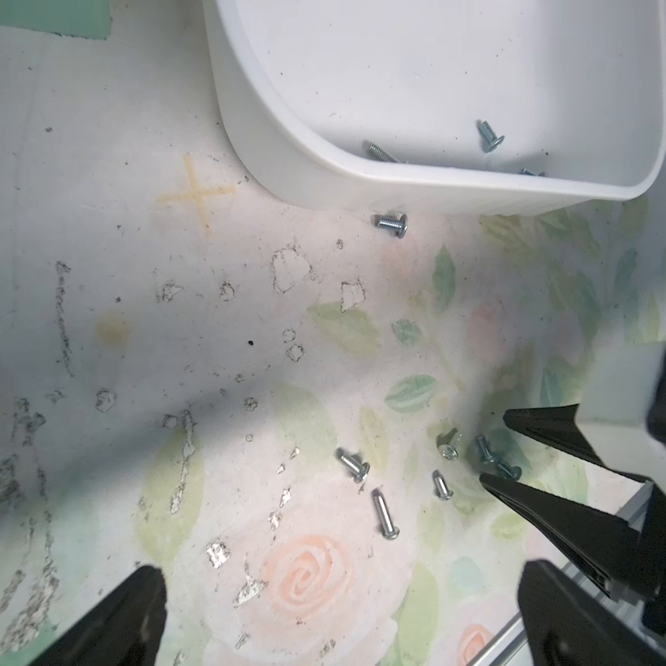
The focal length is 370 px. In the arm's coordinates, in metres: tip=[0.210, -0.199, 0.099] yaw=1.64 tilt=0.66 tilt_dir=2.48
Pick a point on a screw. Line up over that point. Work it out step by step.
Screw: pixel (390, 530)
Where the gripper would land: (257, 470)
Offset right in the image: about 0.073 m
Offset up in the image: about -0.041 m
Image right, in the arm's axes = (cos(yaw), sin(yaw)) = (cos(1.64), sin(1.64)) = (-0.069, 0.998)
Image up, in the arm's axes = (-sin(yaw), cos(yaw)) = (-0.998, -0.069)
Move = offset right * image right + offset up * image up = 0.073 * (-0.069, 0.998) + (-0.041) * (-0.998, -0.069) = (0.036, 0.076) m
Target = tip + move = (0.210, -0.199) + (0.036, 0.076) = (0.246, -0.123) m
Length of the move = sqrt(0.036^2 + 0.076^2) = 0.084 m
Lined up to begin with (within 0.02 m)? 0.084 >= 0.02, so no
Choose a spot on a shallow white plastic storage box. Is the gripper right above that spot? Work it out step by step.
Shallow white plastic storage box: pixel (335, 75)
Where the gripper would land: (257, 470)
Offset right in the image: about 0.038 m
Offset up in the image: about 0.181 m
Image right, in the arm's axes = (cos(yaw), sin(yaw)) = (cos(1.64), sin(1.64)) = (-0.069, 0.998)
Image up, in the arm's axes = (-sin(yaw), cos(yaw)) = (-0.998, -0.069)
Move = offset right * image right + offset up * image up = 0.038 * (-0.069, 0.998) + 0.181 * (-0.998, -0.069) = (-0.183, 0.025) m
Target = tip + move = (0.210, -0.199) + (-0.183, 0.025) = (0.027, -0.174) m
Length of the move = sqrt((-0.183)^2 + 0.025^2) = 0.185 m
Lined up (within 0.02 m)? 0.185 >= 0.02, so no
